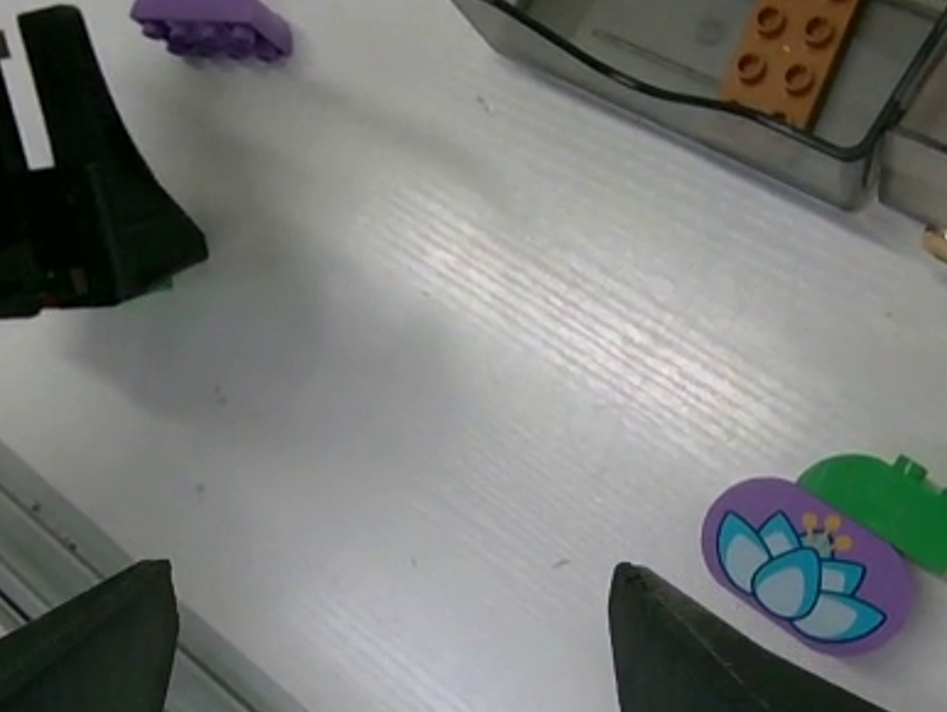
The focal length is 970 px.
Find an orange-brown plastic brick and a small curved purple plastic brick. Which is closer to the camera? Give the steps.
Orange-brown plastic brick: at (805, 13), depth ≈ 31.1 cm
Small curved purple plastic brick: at (204, 15), depth ≈ 38.7 cm
Comparison: 31.1 < 38.7
Answer: orange-brown plastic brick
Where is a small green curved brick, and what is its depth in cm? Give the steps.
Position in the image: (931, 524)
Edge pixels: (870, 530), (916, 463)
Apparent size = √((916 − 870)² + (530 − 463)²) = 81 px
True size ≈ 2.4 cm
Depth = focal length × true size ÷ apparent size = 970 × 2.4 ÷ 81 = 28.7 cm
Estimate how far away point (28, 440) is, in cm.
45.4
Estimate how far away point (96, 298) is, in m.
0.34
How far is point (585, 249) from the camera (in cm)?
34.9
